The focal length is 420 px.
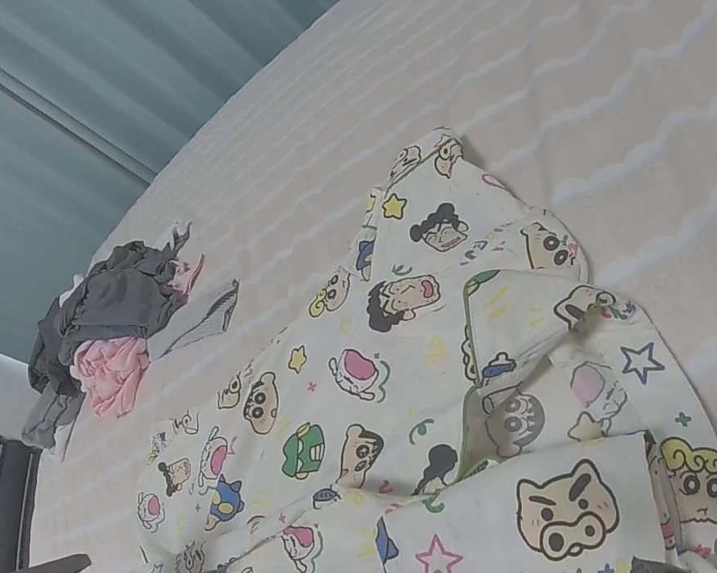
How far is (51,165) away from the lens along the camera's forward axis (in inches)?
60.07

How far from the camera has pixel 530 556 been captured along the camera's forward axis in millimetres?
159

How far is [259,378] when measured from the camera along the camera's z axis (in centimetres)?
39.2

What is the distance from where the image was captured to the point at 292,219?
55.0 centimetres

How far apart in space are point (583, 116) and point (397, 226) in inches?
7.25

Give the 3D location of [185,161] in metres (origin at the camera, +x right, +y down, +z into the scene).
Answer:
(-0.491, -0.361, 1.180)

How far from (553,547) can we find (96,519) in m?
0.716

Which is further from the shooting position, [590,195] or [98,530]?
[98,530]

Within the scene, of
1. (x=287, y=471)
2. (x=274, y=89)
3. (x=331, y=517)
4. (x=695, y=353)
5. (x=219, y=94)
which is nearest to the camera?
(x=695, y=353)

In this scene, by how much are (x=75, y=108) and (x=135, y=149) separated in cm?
27.5

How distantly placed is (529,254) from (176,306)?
0.563 metres

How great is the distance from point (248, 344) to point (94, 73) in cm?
144.1

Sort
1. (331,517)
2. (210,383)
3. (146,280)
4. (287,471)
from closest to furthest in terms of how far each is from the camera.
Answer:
1. (331,517)
2. (287,471)
3. (210,383)
4. (146,280)

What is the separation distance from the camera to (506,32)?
1.499 ft

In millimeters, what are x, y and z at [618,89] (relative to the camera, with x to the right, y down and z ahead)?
(208, -173, 303)

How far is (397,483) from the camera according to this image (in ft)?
0.866

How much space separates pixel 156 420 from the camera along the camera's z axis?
55.8 cm

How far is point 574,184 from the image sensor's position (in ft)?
0.965

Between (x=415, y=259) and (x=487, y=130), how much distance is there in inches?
6.27

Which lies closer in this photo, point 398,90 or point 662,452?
point 662,452

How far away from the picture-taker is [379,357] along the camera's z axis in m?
0.331

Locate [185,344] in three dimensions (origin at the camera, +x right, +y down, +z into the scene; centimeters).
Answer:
(-25.2, 7.7, 59.7)

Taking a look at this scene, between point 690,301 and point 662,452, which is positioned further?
point 690,301
